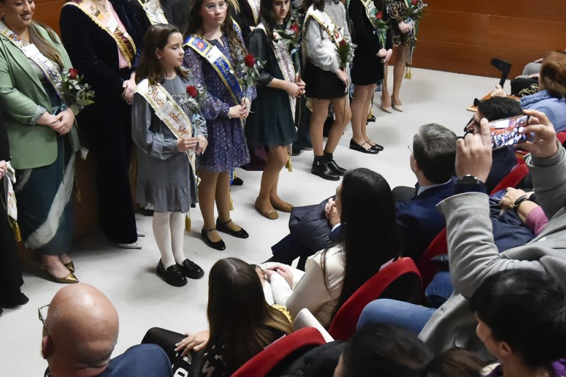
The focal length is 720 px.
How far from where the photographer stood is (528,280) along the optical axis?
1.59 m

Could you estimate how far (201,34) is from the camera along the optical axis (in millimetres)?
3884

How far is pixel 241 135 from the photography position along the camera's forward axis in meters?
4.02

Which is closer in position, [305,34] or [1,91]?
[1,91]

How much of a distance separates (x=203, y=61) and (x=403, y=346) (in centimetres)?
282

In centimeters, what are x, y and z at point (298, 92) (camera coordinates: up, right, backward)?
(59, 9, -447)

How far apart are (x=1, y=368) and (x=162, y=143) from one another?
126cm

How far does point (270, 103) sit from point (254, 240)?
34.0 inches

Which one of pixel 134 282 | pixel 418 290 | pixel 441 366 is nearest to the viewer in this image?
pixel 441 366

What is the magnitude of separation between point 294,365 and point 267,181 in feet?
8.72

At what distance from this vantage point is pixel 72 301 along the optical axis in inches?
68.3

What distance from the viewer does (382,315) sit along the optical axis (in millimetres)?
2201

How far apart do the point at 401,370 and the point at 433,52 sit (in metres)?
7.15

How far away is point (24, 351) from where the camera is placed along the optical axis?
3.13 m

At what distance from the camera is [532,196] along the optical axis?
280 centimetres

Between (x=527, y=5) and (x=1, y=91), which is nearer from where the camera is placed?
(x=1, y=91)

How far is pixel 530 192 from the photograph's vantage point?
2.90 m

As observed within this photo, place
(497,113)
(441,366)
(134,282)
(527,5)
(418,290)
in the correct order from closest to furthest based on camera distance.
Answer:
(441,366) → (418,290) → (497,113) → (134,282) → (527,5)

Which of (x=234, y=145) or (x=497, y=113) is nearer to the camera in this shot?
(x=497, y=113)

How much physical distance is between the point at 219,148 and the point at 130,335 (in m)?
1.16

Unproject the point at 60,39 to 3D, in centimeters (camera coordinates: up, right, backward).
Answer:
(81, -121, -392)

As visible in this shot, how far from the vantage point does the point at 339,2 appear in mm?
4960

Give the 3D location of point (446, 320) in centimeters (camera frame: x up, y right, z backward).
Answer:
(-36, 45, -198)
